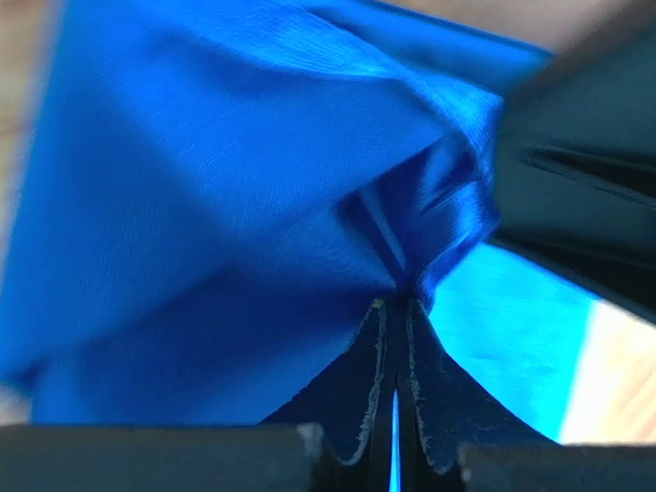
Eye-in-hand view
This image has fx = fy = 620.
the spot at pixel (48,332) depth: 12.6 cm.
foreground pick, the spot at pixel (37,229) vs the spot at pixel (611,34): The spot at pixel (611,34).
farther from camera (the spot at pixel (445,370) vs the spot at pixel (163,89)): The spot at pixel (163,89).
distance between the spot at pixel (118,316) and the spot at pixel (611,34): 10.6 cm.
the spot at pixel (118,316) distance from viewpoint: 13.0 cm.
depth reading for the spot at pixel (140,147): 12.2 cm.
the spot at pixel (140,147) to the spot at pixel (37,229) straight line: 2.4 cm.
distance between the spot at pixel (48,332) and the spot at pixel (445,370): 7.8 cm.
